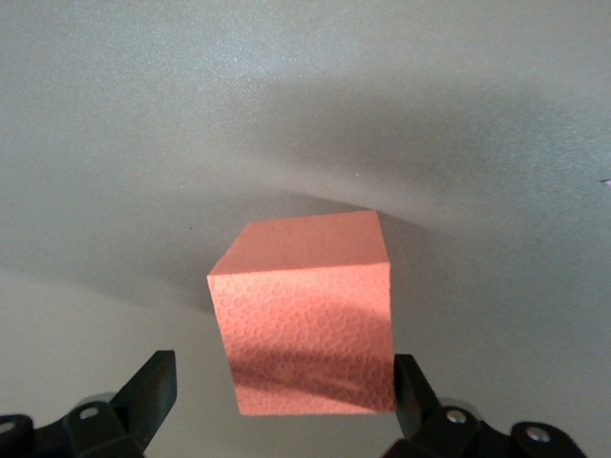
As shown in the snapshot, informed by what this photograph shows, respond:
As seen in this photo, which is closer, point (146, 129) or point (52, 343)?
point (146, 129)

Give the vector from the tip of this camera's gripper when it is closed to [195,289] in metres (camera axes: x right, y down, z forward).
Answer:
(-0.049, -0.033, 0.030)

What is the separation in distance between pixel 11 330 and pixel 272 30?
222mm

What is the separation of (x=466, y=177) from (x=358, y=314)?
85mm

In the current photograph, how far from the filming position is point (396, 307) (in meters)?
0.187

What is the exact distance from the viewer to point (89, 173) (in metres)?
0.178

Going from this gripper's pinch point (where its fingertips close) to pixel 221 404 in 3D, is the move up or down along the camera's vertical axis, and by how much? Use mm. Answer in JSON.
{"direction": "down", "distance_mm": 40}

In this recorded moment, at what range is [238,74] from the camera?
15.7 cm

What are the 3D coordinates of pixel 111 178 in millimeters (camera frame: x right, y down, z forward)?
(-95, -26, 178)

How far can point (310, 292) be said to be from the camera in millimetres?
119

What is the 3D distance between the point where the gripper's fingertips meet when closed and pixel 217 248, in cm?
6.8

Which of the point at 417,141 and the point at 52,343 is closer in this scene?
the point at 417,141

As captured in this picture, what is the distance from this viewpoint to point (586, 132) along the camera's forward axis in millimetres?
152

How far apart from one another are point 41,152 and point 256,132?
0.106 meters

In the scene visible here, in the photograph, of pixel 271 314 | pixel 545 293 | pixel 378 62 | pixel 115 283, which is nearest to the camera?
pixel 271 314

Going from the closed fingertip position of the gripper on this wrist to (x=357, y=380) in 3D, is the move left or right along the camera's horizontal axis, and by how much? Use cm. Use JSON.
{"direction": "right", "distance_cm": 2.7}

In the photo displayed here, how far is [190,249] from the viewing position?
186mm

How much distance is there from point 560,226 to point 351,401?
0.122 metres

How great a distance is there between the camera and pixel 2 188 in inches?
7.28

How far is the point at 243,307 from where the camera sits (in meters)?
0.124

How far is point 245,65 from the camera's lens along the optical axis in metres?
0.155

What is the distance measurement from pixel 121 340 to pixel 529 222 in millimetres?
221

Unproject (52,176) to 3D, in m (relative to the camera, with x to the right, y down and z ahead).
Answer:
(-0.126, -0.028, 0.180)

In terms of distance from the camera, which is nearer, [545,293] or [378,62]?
[378,62]

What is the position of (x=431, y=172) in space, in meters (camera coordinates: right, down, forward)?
(0.054, -0.027, 0.163)

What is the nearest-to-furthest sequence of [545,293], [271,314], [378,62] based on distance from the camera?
1. [271,314]
2. [378,62]
3. [545,293]

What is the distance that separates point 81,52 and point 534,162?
20.2cm
